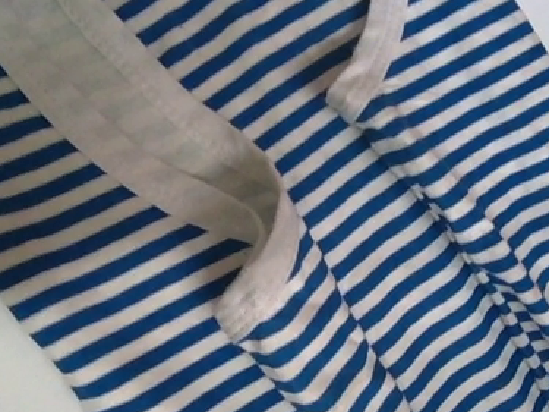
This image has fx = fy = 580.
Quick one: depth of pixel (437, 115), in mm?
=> roughly 211 mm
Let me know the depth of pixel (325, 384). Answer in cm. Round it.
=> roughly 18 cm
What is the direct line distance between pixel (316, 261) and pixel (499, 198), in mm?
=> roughly 78 mm
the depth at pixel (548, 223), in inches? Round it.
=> roughly 9 in
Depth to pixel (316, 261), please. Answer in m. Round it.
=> roughly 0.19 m
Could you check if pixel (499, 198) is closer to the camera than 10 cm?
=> no
